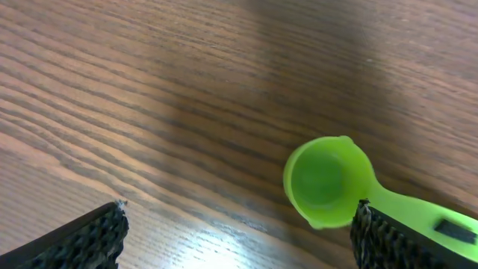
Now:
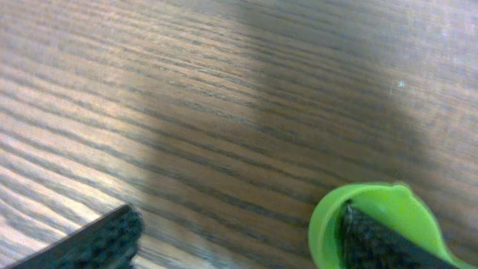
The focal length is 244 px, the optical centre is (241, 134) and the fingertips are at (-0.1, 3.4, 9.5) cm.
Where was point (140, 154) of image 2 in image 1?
[164, 112]
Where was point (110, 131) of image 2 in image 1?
[140, 94]
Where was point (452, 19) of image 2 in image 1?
[411, 8]
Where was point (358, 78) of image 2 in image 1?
[335, 55]
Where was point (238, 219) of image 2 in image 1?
[241, 162]
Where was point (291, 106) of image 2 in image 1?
[283, 76]
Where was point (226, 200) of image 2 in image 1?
[232, 147]
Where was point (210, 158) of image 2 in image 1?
[219, 115]
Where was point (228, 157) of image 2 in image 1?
[233, 115]
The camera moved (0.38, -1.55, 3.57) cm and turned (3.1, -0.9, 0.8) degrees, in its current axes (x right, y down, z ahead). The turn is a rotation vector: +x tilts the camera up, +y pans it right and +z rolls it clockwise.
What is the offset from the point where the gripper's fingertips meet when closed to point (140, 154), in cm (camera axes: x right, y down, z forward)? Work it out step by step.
In image 1: (164, 112)
Lens distortion: small
Without the rotation = (164, 112) rotated by (-3.1, 0.9, -0.8) degrees = (168, 126)
Parallax in x = 168 - 140 = 28 px
Pixels from centre = 168 - 241 = -73 px
Depth = (focal length * move right - pixels from centre * move ahead) / parallax = (244 * 0.38 - (-73) * 3.57) / 28 = (92.72 - (-260.61)) / 28 = 353.33 / 28 = 12.6 cm
Right of the camera = (x - centre x) * depth / focal length = (140 - 241) * 12.6 / 244 = -5.2 cm
Down from the camera = (y - centre y) * depth / focal length = (154 - 134) * 12.6 / 244 = 1.0 cm
From the fingertips = (right, down, depth) - fingertips = (-5.2, 1.0, 12.6) - (-0.1, 3.4, 9.5) = (-5.1, -2.4, 3.1) cm
Between the fingers? no
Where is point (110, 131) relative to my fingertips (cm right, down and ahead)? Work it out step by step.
In image 1: (140, 94)
Lens distortion: small
Without the rotation = (140, 94) rotated by (-3.1, 0.9, -0.8) degrees = (145, 109)
Parallax in x = 145 - 110 = 35 px
Pixels from centre = 145 - 241 = -96 px
Depth = (focal length * move right - pixels from centre * move ahead) / parallax = (244 * 0.38 - (-96) * 3.57) / 35 = (92.72 - (-342.72)) / 35 = 435.44 / 35 = 12.4 cm
Right of the camera = (x - centre x) * depth / focal length = (110 - 241) * 12.4 / 244 = -6.7 cm
Down from the camera = (y - centre y) * depth / focal length = (131 - 134) * 12.4 / 244 = -0.2 cm
From the fingertips = (right, down, depth) - fingertips = (-6.7, -0.2, 12.4) - (-0.1, 3.4, 9.5) = (-6.6, -3.6, 2.9) cm
Between the fingers? no
